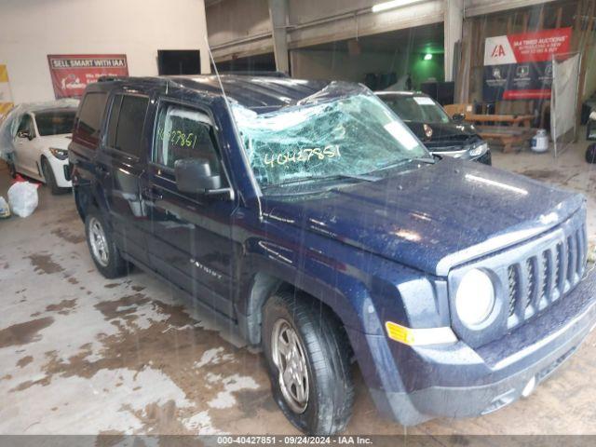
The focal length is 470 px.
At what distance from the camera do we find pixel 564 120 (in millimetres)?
10555

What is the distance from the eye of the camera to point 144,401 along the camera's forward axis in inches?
114

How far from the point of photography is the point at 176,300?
4.27 m

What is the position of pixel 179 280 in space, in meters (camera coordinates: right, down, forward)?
(-0.87, 0.42, 3.46)

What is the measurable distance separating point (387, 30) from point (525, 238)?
48.5 feet

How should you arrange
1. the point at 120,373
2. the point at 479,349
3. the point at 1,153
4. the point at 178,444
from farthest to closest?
1. the point at 1,153
2. the point at 120,373
3. the point at 178,444
4. the point at 479,349

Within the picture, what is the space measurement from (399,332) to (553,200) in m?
1.22

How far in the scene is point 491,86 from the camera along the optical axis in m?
12.9

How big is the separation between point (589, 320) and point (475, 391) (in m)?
0.91

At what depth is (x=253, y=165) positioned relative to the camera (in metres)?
2.73

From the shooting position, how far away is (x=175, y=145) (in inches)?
129

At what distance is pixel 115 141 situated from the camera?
13.2 ft

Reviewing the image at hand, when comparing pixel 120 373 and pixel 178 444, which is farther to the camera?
pixel 120 373

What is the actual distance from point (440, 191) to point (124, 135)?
2.63 m

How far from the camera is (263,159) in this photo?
109 inches

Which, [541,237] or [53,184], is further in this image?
[53,184]

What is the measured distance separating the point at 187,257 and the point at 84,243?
11.6 feet

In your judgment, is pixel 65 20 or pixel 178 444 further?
pixel 65 20

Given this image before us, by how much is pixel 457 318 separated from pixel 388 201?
0.72 metres

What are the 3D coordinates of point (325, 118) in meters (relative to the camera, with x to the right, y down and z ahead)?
(0.18, -0.70, 3.13)

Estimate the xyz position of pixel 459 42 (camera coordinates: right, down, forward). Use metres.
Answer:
(4.40, -4.93, 12.80)

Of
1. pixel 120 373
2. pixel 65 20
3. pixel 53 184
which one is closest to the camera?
pixel 120 373

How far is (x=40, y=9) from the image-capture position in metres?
12.2
